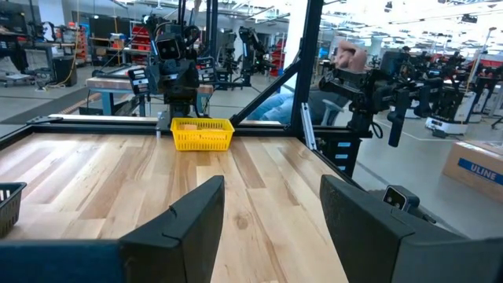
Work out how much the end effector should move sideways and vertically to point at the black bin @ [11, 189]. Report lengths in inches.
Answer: 13.0 inches left; 4.5 inches down
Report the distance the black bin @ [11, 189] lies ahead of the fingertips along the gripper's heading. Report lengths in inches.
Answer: about 7.6 inches
